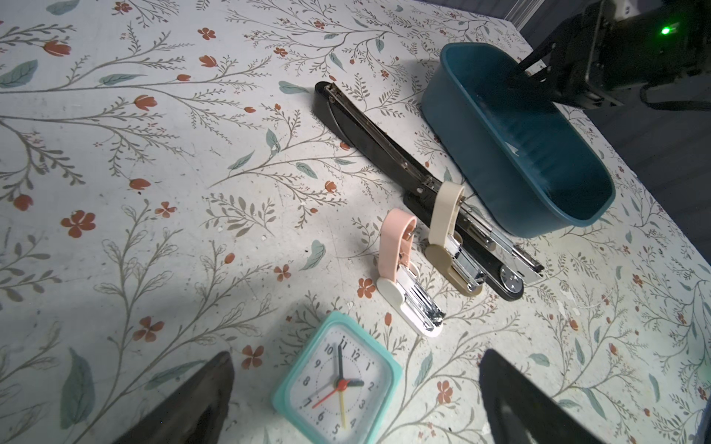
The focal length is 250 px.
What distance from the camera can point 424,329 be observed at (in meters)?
0.203

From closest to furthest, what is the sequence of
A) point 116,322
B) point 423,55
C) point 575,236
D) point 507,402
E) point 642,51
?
point 507,402 → point 116,322 → point 642,51 → point 575,236 → point 423,55

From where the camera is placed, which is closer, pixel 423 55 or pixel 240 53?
pixel 240 53

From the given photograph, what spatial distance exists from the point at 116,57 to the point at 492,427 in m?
0.346

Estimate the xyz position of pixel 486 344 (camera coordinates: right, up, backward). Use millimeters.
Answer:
(119, -104, -227)

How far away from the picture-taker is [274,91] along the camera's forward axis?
0.262 meters

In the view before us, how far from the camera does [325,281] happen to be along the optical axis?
199mm

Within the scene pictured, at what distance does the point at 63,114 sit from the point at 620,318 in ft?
1.911

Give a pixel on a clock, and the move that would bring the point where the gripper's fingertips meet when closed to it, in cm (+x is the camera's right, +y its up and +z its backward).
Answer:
(338, 384), offset (-1.0, -4.0, -5.6)

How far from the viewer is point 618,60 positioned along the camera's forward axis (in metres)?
0.228

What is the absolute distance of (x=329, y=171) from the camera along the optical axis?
0.802 ft

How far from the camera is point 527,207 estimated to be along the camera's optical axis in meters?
0.263

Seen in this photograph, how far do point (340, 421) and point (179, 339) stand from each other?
10.8 centimetres

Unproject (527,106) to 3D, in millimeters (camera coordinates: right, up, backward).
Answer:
(244, 154, -355)

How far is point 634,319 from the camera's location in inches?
12.41

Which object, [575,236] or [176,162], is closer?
[176,162]

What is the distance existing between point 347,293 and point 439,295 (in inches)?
3.51

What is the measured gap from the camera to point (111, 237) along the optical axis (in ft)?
0.531
